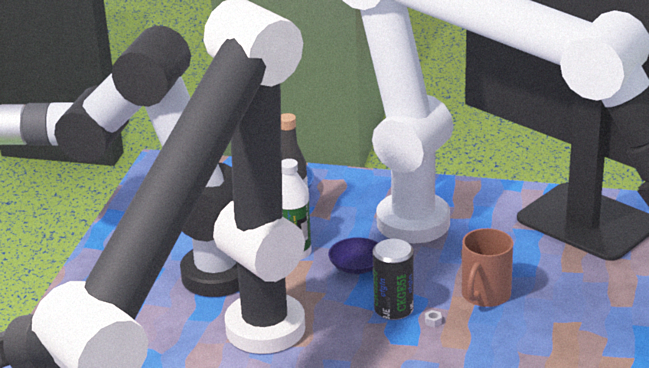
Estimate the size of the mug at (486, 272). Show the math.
Actual size ≈ 13.0 cm
Edges: (486, 306), (488, 228)
Size in the image = √((488 − 486)² + (306 − 228)²) = 78 px
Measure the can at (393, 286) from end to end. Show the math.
Actual size ≈ 13.2 cm
Edges: (392, 239), (394, 319)
Size in the image = √((394 − 392)² + (319 − 239)²) = 80 px
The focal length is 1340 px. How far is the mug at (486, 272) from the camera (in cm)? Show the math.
Distance from the camera = focal length × actual size ÷ size in the image = 1340 × 13.0 ÷ 78 = 223.3 cm
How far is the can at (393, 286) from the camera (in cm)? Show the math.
Distance from the camera = focal length × actual size ÷ size in the image = 1340 × 13.2 ÷ 80 = 221.1 cm
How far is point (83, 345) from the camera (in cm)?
155.1
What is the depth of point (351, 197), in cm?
253.9
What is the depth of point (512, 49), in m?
2.390
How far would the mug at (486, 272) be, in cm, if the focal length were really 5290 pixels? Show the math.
Distance from the camera = focal length × actual size ÷ size in the image = 5290 × 13.0 ÷ 78 = 881.7 cm
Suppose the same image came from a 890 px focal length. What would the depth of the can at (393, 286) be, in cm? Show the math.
Distance from the camera = focal length × actual size ÷ size in the image = 890 × 13.2 ÷ 80 = 146.8 cm
